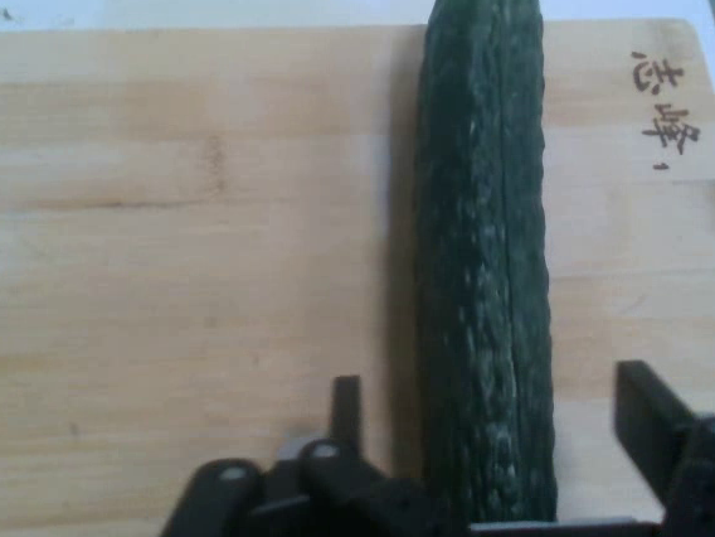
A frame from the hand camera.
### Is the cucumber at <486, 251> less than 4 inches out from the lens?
No.

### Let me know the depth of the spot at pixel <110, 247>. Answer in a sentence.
The distance from the camera to the spot at pixel <110, 247> is 9.4 inches.

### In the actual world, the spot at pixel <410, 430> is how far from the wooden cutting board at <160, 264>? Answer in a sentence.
The distance of the spot at pixel <410, 430> from the wooden cutting board at <160, 264> is about 3.7 inches.

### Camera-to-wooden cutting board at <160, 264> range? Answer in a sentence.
From the lens, the wooden cutting board at <160, 264> is about 9.4 inches away.

